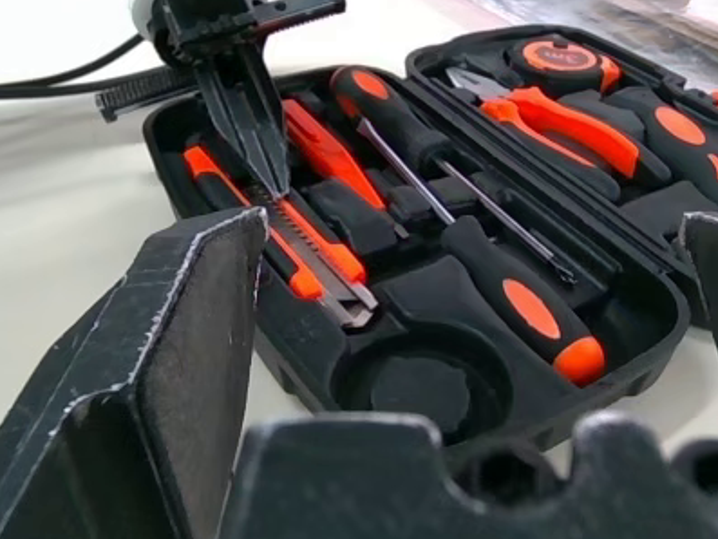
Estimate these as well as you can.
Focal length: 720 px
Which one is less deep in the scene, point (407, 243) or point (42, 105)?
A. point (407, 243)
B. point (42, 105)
A. point (407, 243)
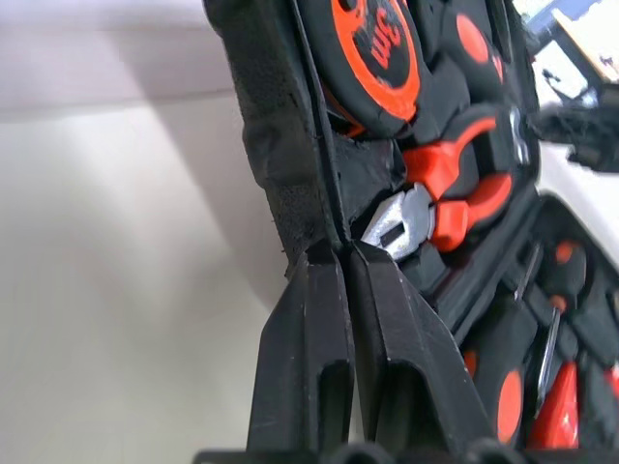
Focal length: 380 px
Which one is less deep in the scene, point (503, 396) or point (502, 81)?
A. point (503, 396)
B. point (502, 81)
A. point (503, 396)
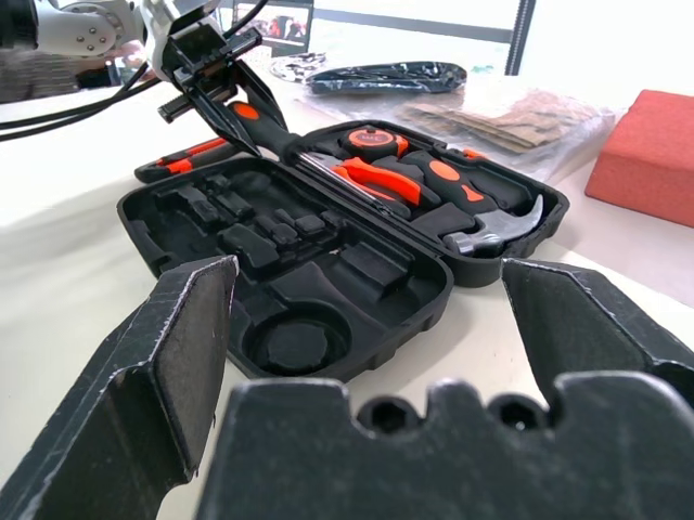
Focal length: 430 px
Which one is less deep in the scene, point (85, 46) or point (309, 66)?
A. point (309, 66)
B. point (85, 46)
B. point (85, 46)
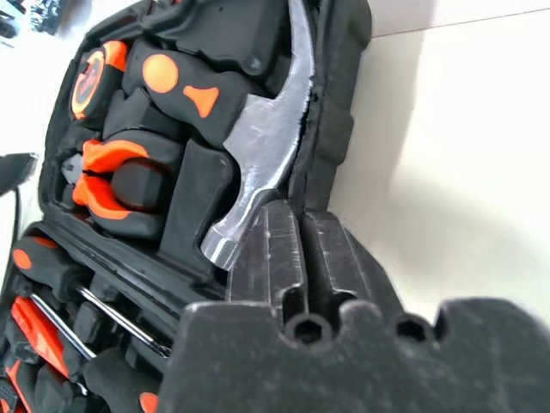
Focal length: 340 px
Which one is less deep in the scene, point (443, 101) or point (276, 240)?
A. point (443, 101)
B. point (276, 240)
B. point (276, 240)
